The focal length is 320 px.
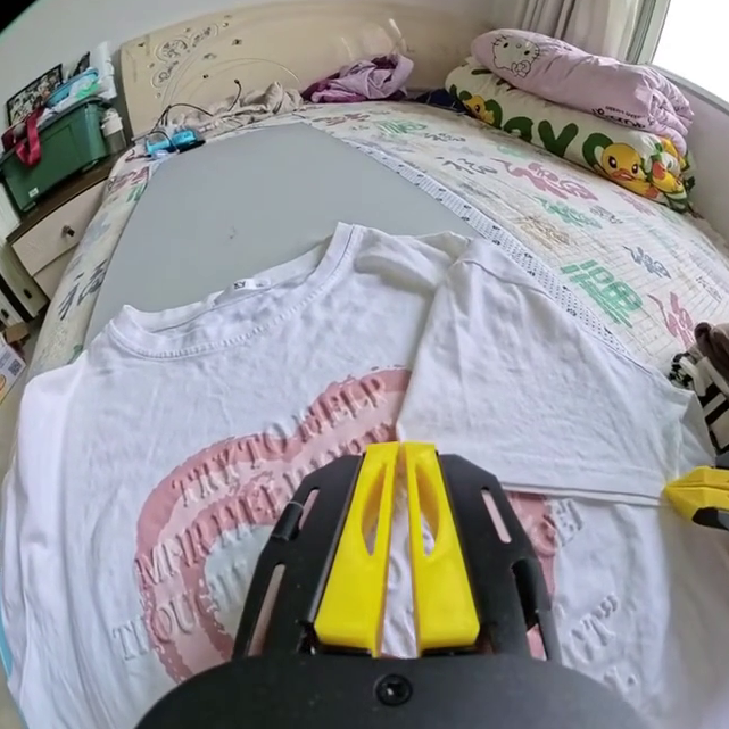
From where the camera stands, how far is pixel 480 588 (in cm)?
5.6

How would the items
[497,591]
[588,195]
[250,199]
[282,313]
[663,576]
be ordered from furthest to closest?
1. [588,195]
2. [250,199]
3. [282,313]
4. [663,576]
5. [497,591]

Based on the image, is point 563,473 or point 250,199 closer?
point 563,473

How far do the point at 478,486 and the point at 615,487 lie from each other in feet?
0.498

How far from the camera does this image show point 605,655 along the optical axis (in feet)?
0.297

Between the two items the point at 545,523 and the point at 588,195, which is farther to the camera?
the point at 588,195

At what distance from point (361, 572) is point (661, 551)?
0.710ft

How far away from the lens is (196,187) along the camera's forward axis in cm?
55.4

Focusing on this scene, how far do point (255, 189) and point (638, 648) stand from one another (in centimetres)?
69.8

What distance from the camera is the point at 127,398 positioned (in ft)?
0.739

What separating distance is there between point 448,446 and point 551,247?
1.163ft

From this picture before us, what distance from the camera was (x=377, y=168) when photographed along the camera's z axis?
21.01 inches

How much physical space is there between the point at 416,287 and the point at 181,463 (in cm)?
23.6

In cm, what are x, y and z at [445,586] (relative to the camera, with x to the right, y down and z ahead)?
(1.8, 4.9, 5.8)

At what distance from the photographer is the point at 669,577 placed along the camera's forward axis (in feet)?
0.367

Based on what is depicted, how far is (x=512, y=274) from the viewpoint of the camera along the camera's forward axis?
26.9cm

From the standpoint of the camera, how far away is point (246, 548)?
0.500 feet

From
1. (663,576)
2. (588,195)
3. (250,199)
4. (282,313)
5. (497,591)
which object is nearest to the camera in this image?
(497,591)

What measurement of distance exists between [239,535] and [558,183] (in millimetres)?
850

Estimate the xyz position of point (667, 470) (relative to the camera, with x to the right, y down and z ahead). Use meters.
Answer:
(0.226, 0.066, 0.160)

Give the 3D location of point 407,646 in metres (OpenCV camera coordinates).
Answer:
(0.018, 0.135, 0.113)

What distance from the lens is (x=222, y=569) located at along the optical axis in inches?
5.68

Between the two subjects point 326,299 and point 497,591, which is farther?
point 326,299
